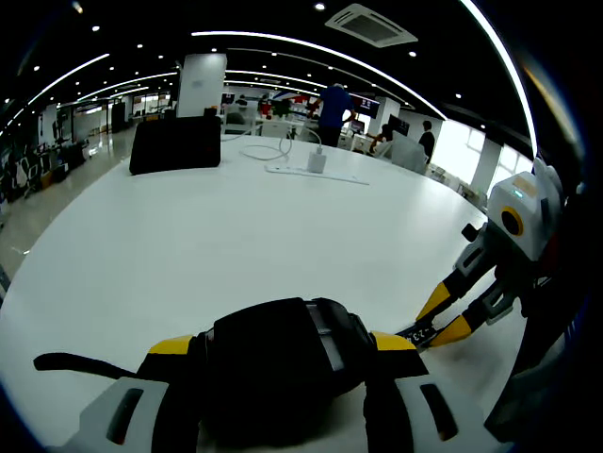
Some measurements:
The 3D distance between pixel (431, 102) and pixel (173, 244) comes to 6136 mm.
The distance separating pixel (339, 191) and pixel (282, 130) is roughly 3079 mm.
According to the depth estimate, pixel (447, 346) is 142 mm from the camera.
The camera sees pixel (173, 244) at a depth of 200 mm.
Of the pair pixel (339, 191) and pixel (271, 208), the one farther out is pixel (339, 191).
